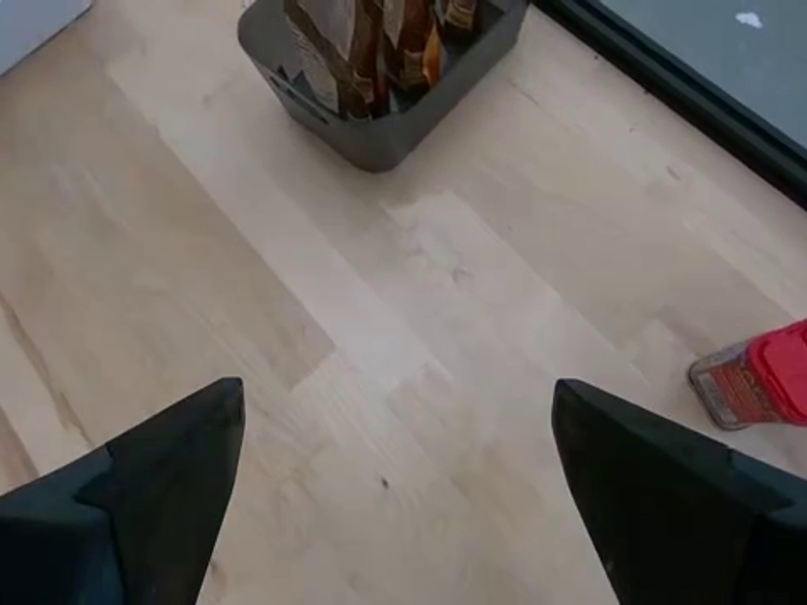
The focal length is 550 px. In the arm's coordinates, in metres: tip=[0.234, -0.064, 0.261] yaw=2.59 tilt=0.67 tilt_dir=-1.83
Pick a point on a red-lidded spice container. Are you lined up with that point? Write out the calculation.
Red-lidded spice container: pixel (799, 377)
Going straight down, the gripper lands at: (451, 442)
Error right in the image ≈ 0.173 m
Error up in the image ≈ 0.028 m
Image right, in the arm's axes = (cos(yaw), sin(yaw)) = (cos(2.59), sin(2.59)) = (-0.852, 0.524)
Image up, in the arm's axes = (-sin(yaw), cos(yaw)) = (-0.524, -0.852)
Move = error right × image right + error up × image up = 0.173 × (-0.852, 0.524) + 0.028 × (-0.524, -0.852) = (-0.162, 0.067) m
Target = tip + move = (0.234, -0.064) + (-0.162, 0.067) = (0.072, 0.003) m
Length of the move = √((-0.162)² + 0.067²) = 0.175 m
Lined up (within 0.02 m)? 0.175 ≥ 0.02, so no
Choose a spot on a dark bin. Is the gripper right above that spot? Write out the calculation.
Dark bin: pixel (372, 143)
Going straight down, the gripper lands at: (451, 442)
Error right in the image ≈ -0.041 m
Error up in the image ≈ 0.195 m
Image right, in the arm's axes = (cos(yaw), sin(yaw)) = (cos(2.59), sin(2.59)) = (-0.852, 0.524)
Image up, in the arm's axes = (-sin(yaw), cos(yaw)) = (-0.524, -0.852)
Move = error right × image right + error up × image up = -0.041 × (-0.852, 0.524) + 0.195 × (-0.524, -0.852) = (-0.067, -0.188) m
Target = tip + move = (0.234, -0.064) + (-0.067, -0.188) = (0.167, -0.252) m
Length of the move = √((-0.067)² + (-0.188)²) = 0.200 m
Lined up (within 0.02 m)? 0.200 ≥ 0.02, so no
